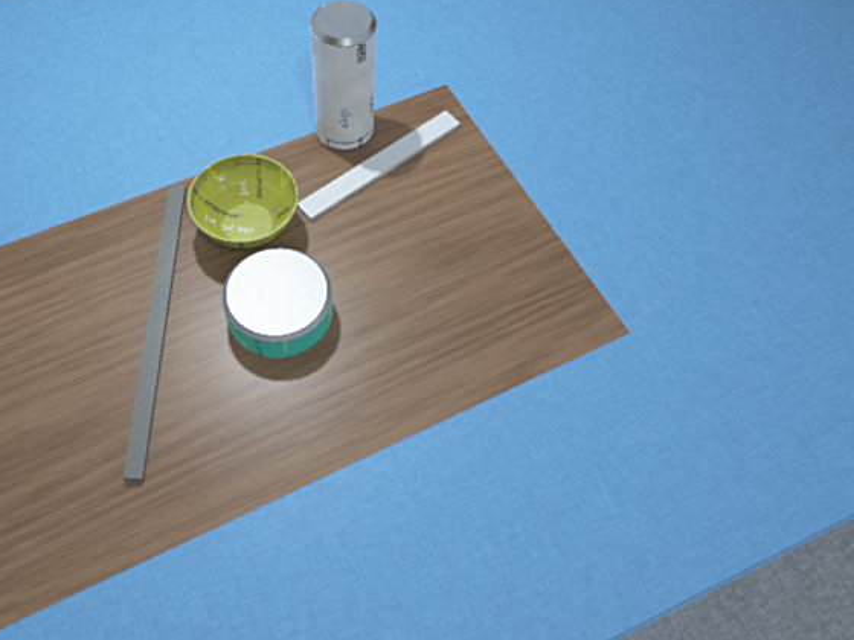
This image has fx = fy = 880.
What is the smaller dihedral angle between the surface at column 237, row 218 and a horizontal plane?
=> 0 deg
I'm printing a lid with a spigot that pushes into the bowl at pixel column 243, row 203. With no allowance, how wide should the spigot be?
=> 8.7 cm
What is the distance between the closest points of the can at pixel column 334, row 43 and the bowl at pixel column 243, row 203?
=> 6.4 cm
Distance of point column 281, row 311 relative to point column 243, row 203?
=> 13.4 cm
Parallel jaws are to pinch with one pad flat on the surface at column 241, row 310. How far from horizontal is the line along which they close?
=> 89 deg
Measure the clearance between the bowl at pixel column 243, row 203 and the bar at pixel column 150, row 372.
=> 2.7 cm
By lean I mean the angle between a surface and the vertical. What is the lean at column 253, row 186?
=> 38 deg
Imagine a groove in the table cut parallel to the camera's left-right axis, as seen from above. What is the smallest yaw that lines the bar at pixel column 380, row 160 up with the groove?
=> 41 deg
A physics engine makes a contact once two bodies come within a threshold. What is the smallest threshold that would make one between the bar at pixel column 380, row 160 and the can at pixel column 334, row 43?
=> 1.6 cm
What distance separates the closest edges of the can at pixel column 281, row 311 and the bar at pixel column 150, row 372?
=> 4.7 cm
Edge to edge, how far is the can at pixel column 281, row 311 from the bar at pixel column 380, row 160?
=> 5.1 cm
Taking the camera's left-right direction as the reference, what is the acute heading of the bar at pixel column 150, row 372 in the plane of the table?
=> 88 deg
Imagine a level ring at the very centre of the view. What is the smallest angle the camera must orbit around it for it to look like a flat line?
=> 60 deg
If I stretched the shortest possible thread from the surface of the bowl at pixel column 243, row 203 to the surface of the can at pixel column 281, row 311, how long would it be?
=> 0.6 cm
